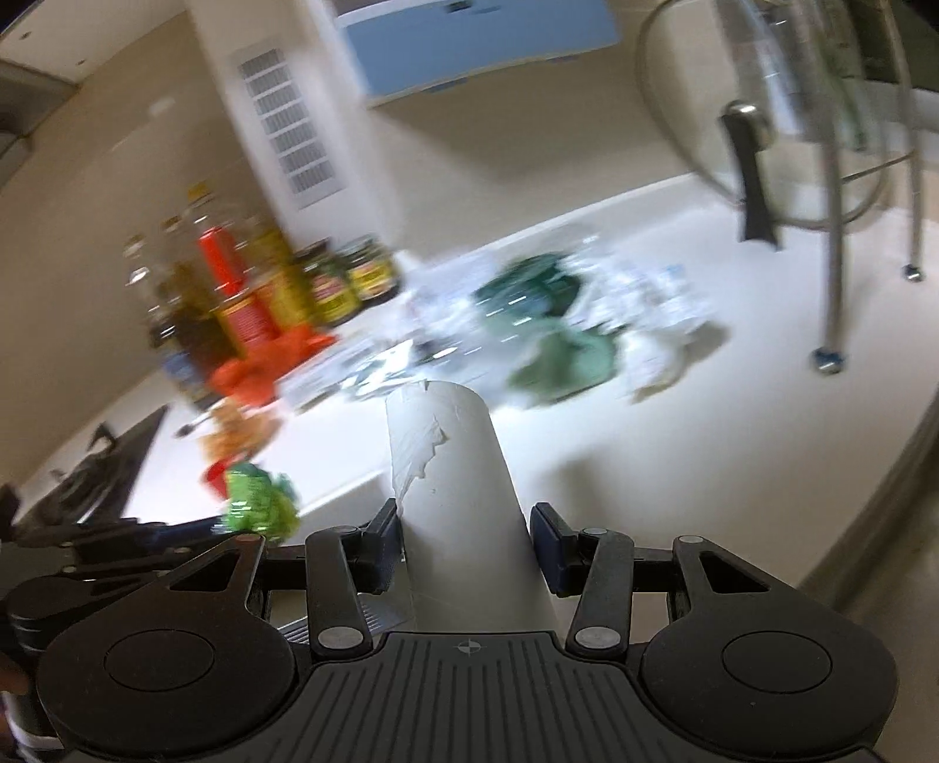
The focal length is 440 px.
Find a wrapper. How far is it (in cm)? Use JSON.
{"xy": [259, 499], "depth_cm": 22.0}
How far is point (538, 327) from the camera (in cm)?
30.9
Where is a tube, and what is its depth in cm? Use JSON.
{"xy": [452, 470], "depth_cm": 13.2}
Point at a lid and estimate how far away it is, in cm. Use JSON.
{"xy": [757, 118], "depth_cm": 30.7}
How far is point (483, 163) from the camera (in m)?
0.449
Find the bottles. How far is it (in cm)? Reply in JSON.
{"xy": [235, 294], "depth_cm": 52.0}
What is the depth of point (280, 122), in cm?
52.9
